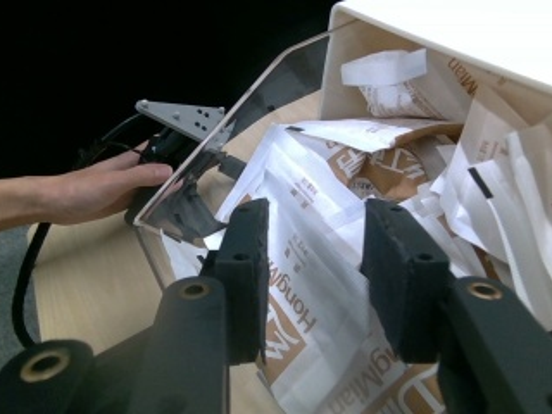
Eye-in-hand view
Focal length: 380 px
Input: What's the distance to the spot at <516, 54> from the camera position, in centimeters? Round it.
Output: Approximately 10 centimeters
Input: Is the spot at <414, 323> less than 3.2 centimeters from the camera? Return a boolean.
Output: False
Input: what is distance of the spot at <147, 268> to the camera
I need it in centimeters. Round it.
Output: Approximately 39 centimeters
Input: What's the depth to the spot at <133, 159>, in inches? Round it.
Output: Approximately 14 inches
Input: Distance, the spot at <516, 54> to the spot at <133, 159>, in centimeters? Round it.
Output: Approximately 33 centimeters
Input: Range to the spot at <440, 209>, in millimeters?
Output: Approximately 113 millimeters
